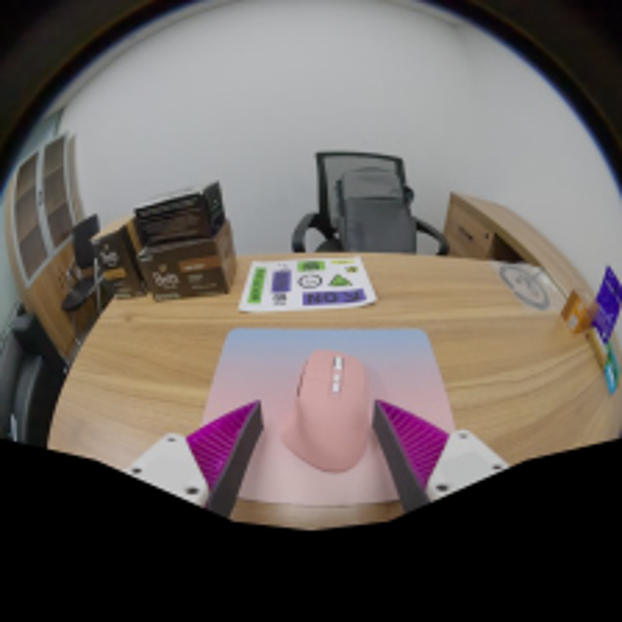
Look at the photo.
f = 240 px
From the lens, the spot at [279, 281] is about 0.399 m away.
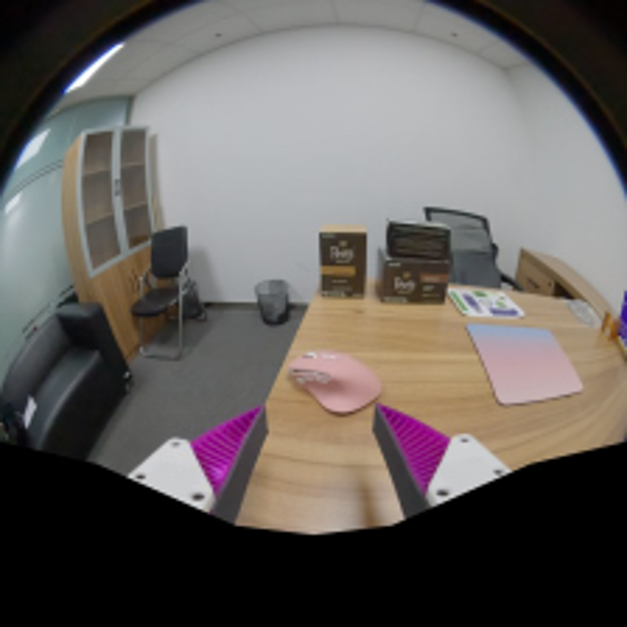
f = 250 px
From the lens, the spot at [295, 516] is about 0.161 m away.
